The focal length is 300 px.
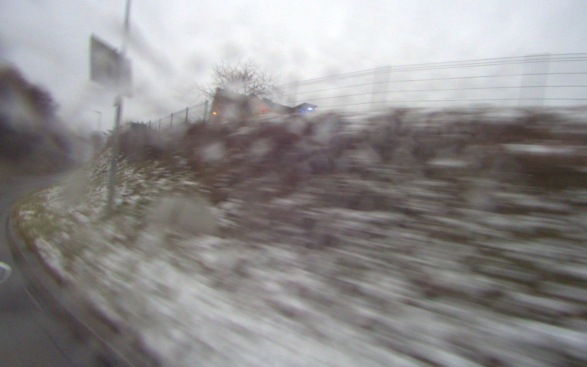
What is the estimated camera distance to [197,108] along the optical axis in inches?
497

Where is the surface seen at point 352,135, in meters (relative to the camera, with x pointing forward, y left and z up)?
(4.86, -0.92, 0.86)

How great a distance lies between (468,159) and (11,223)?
28.2ft

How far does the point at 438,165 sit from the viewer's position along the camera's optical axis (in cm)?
385

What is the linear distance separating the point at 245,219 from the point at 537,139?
3922 mm

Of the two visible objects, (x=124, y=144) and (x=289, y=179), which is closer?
(x=289, y=179)

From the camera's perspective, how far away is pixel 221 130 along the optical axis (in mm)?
7118

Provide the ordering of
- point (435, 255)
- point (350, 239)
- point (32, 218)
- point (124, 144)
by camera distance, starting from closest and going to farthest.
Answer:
1. point (435, 255)
2. point (350, 239)
3. point (32, 218)
4. point (124, 144)

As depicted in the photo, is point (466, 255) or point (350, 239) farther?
point (350, 239)

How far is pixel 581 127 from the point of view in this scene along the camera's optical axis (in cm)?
352

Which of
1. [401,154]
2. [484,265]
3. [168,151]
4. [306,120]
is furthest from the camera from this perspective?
[168,151]

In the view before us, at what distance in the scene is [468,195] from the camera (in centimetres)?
338

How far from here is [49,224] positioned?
5793mm

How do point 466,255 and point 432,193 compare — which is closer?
point 466,255

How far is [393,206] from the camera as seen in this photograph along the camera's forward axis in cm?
367

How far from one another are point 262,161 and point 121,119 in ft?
11.6

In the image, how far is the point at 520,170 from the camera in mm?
3378

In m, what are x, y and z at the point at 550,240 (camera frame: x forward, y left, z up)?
(2.79, -2.37, -0.44)

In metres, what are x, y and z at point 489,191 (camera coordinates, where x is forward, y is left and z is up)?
(3.33, -2.15, 0.00)

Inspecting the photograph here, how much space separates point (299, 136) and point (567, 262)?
12.7 ft

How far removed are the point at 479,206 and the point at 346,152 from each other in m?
1.96

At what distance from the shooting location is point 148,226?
5.28m

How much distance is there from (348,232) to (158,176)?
19.7ft
